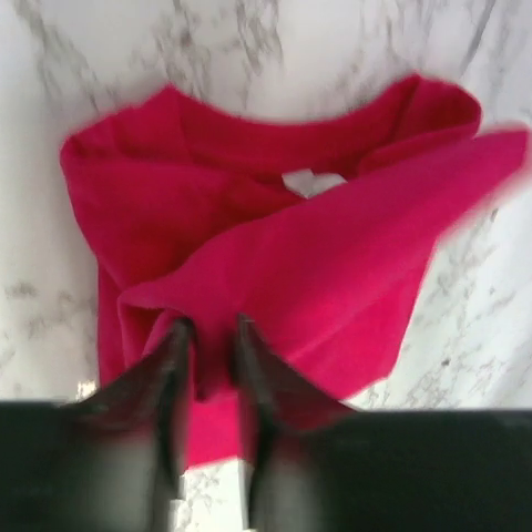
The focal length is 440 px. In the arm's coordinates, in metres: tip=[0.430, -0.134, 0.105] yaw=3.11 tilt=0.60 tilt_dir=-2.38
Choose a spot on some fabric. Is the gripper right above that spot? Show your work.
Fabric: at (194, 227)
Spot straight below the gripper: (158, 257)
Error right in the image ≈ 0.020 m
Error up in the image ≈ 0.010 m
Image right, in the arm's axes = (cos(yaw), sin(yaw)) = (cos(3.11), sin(3.11)) = (-1.000, 0.032)
Image up, in the arm's axes = (-sin(yaw), cos(yaw)) = (-0.032, -1.000)
Move = error right × image right + error up × image up = 0.020 × (-1.000, 0.032) + 0.010 × (-0.032, -1.000) = (-0.020, -0.009) m
Goal = tip + move = (0.430, -0.134) + (-0.020, -0.009) = (0.410, -0.143) m
Distance to move = √((-0.020)² + (-0.009)²) = 0.022 m
Lined up (within 0.02 m)? 0.022 ≥ 0.02, so no
